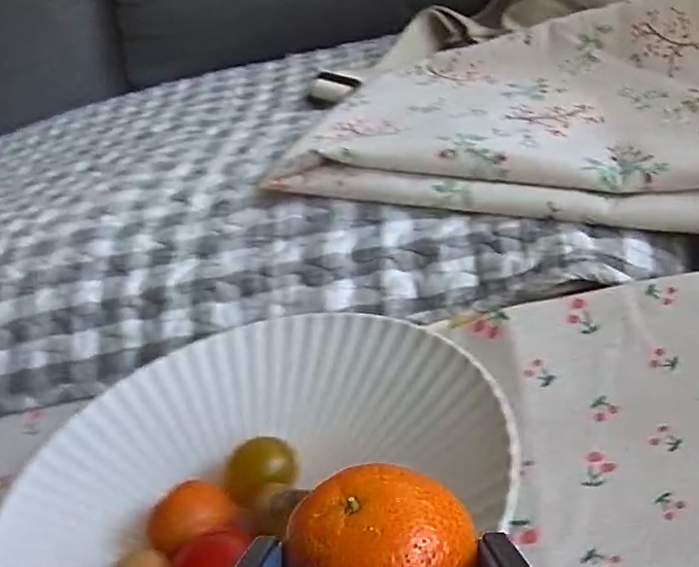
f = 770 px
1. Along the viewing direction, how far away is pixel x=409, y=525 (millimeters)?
Its depth is about 123mm.
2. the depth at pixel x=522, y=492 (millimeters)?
I'd say 281mm.
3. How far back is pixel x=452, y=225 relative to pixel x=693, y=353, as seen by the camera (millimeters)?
Around 98mm, I think.
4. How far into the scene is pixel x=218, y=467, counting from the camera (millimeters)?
The camera is 327mm from pixel x=218, y=467.
